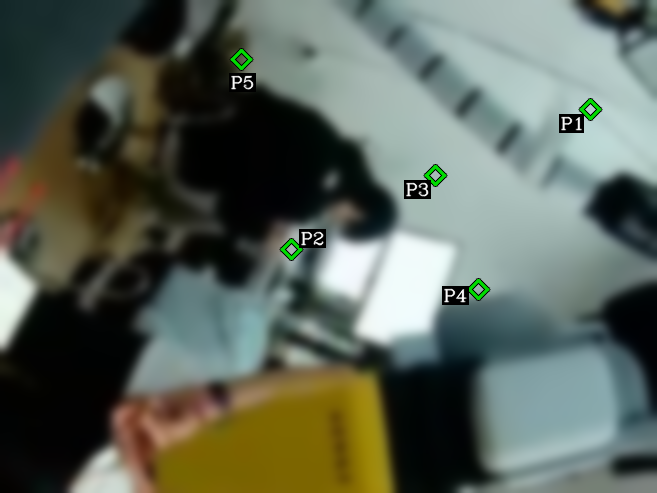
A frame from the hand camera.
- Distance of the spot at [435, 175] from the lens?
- Approx. 3.38 m
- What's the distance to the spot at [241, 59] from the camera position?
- Approx. 2.67 m
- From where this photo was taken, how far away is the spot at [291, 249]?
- Approx. 2.16 m
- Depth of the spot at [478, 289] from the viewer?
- Approx. 4.23 m
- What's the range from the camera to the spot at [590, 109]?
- Approx. 2.47 m
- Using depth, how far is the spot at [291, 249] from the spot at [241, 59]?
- Approx. 1.16 m
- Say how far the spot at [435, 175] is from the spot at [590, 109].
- Approx. 1.17 m
